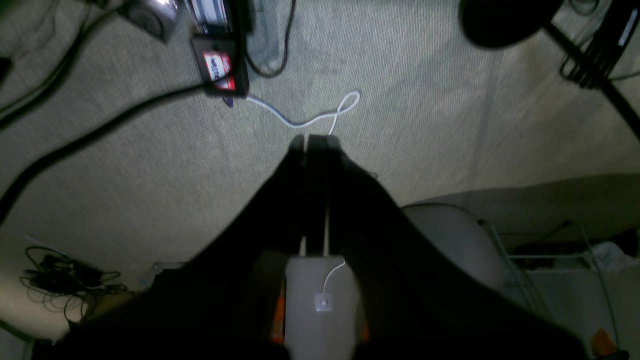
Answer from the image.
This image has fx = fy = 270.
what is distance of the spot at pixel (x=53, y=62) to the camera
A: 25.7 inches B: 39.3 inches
A: 25.7 inches
